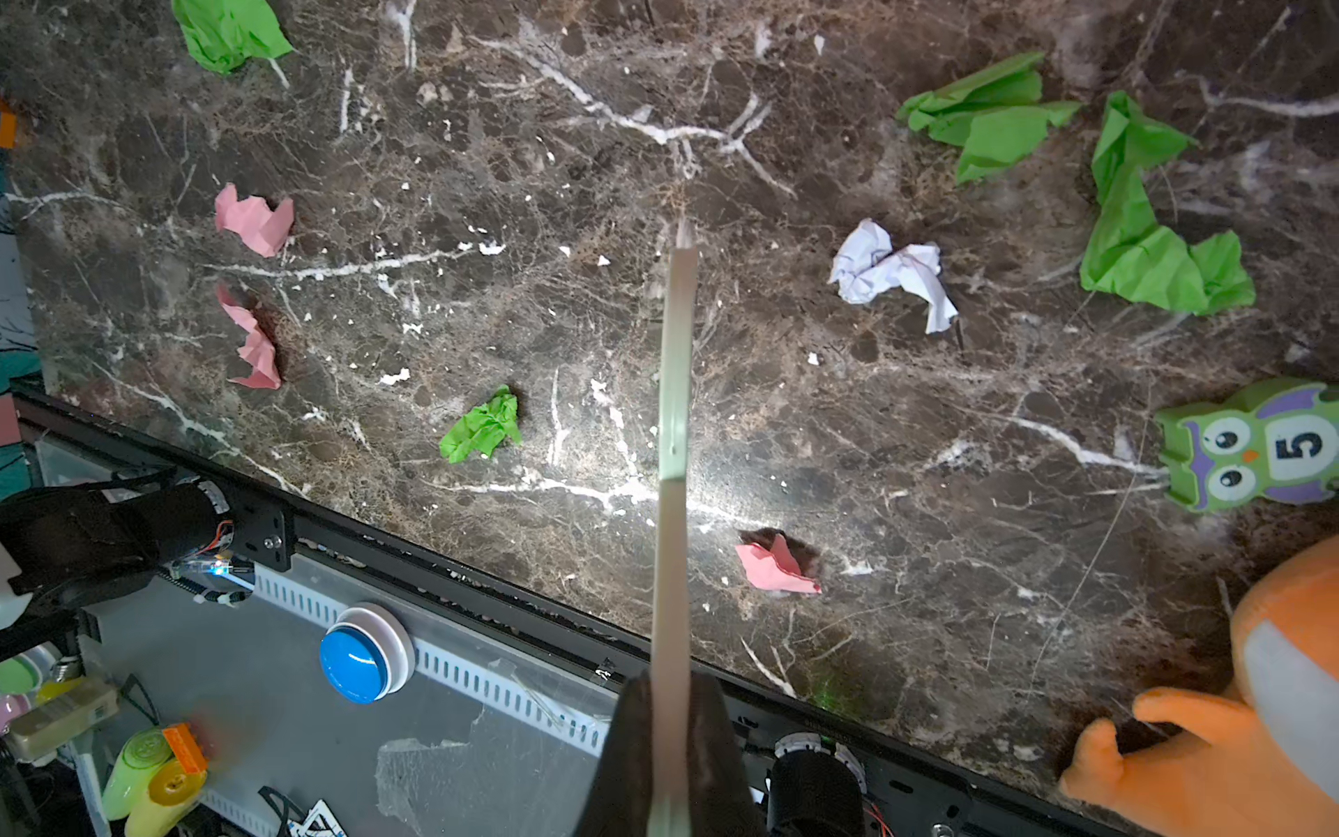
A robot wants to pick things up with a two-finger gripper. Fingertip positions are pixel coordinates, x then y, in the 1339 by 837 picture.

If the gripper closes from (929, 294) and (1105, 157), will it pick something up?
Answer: No

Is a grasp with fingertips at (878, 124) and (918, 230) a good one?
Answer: No

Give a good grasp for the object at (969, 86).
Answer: [[891, 176], [1061, 47]]

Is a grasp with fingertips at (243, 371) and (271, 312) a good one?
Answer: Yes

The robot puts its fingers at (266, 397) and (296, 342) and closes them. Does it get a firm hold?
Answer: No

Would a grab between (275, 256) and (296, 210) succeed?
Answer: No

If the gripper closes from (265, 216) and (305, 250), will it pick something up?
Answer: Yes

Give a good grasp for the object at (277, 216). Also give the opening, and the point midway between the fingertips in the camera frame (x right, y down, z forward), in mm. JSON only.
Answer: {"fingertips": [[266, 198], [309, 257]], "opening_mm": 54, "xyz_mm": [-298, -154, 372]}

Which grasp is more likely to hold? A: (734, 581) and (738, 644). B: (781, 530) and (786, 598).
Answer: B

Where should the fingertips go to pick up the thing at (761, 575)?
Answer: [[773, 525], [782, 600]]

